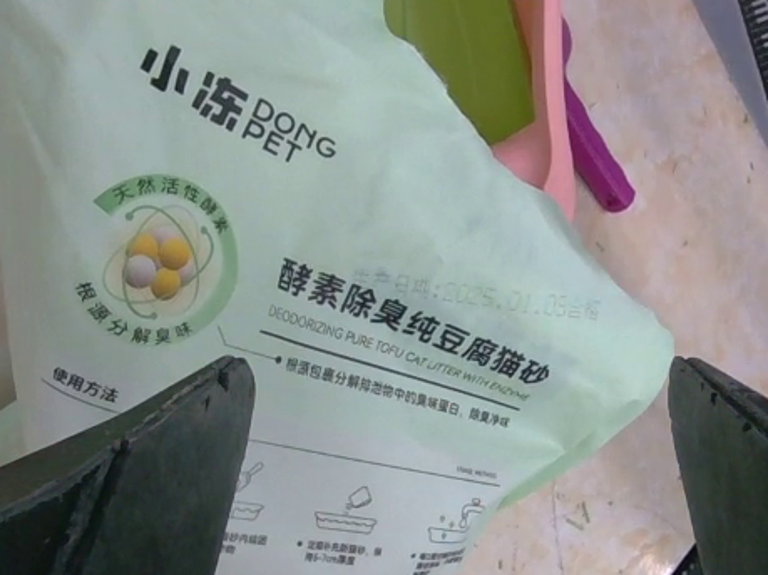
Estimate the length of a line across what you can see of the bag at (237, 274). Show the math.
Real span ≈ 24.4 cm
Opposite edges: (0, 245), (661, 327)
Span in pixels = sqrt((661 - 0)^2 + (327 - 245)^2) = 666 px
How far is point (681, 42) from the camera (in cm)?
67.8
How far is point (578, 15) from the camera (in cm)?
60.3
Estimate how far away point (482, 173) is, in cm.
26.9
